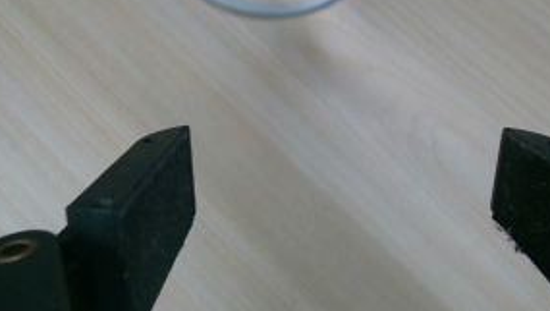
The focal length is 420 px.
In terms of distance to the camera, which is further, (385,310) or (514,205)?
(385,310)

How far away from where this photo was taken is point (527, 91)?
0.23 metres

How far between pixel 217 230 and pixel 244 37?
0.11 metres

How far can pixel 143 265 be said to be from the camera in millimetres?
75

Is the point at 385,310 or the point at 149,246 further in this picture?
the point at 385,310

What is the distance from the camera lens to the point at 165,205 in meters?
0.08

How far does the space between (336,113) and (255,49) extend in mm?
58

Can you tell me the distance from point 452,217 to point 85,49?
217 millimetres

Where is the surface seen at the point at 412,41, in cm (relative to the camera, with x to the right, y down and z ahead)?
(8.1, -6.8, 23.9)

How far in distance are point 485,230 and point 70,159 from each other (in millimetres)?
216

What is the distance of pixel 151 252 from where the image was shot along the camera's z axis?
3.06 inches

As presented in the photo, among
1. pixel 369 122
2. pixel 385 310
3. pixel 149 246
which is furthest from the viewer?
pixel 369 122

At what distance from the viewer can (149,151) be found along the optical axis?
85 millimetres

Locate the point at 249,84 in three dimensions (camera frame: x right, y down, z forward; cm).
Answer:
(-1.3, -3.9, 23.0)

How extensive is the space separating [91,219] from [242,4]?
7.68 inches

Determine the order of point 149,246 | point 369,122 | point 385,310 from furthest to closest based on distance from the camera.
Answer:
point 369,122 → point 385,310 → point 149,246

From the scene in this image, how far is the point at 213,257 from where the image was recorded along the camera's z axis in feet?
0.69

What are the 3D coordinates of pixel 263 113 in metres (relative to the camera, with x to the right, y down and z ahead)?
(-0.006, -0.023, 0.227)

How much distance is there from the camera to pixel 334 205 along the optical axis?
8.53 inches

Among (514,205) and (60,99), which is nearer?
(514,205)

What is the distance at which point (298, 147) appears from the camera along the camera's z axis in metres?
0.22

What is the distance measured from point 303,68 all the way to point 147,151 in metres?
0.16

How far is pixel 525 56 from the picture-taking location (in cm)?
24.0
